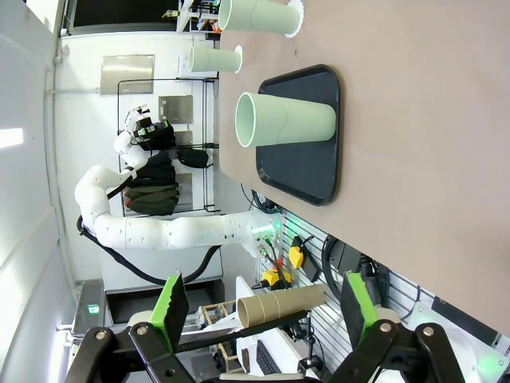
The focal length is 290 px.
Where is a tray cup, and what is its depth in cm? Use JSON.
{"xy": [287, 120], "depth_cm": 42.6}
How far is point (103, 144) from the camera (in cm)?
388.5
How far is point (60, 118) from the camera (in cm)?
359.5
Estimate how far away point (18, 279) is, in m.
2.24
